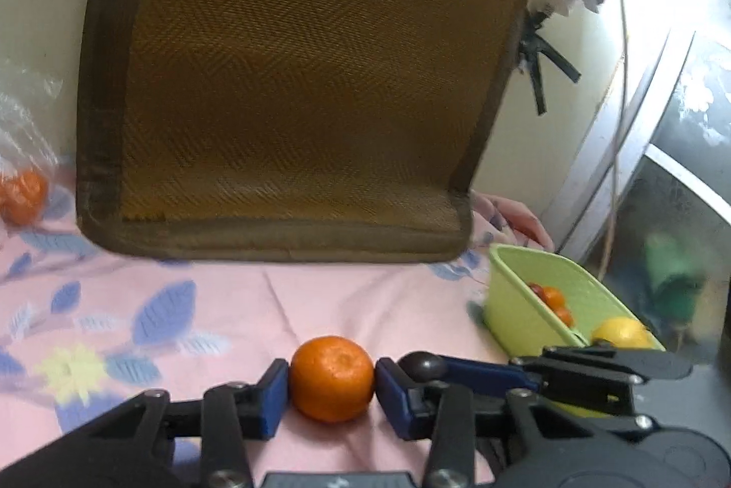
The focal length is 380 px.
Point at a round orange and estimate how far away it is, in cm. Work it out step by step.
Position in the image: (329, 369)
Edge pixels: (331, 336), (331, 423)
Apparent size = 423 - 336 = 87 px
True size ≈ 3.7 cm
Depth = focal length × true size / apparent size = 380 × 3.7 / 87 = 16.2 cm
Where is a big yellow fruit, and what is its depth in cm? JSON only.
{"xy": [620, 330], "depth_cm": 24.2}
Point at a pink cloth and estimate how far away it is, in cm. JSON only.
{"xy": [47, 328], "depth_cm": 13.6}
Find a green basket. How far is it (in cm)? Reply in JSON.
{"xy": [522, 324], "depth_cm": 23.2}
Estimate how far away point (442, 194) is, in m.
0.390
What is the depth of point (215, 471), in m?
0.063
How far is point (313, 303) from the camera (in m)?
0.221
